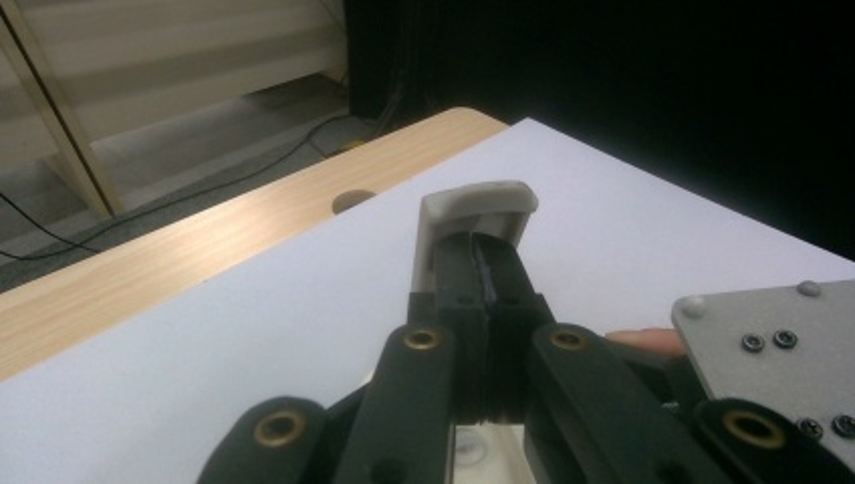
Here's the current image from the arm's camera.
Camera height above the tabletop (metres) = 0.241
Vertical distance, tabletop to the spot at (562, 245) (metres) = 0.000
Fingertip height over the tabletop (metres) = 0.159
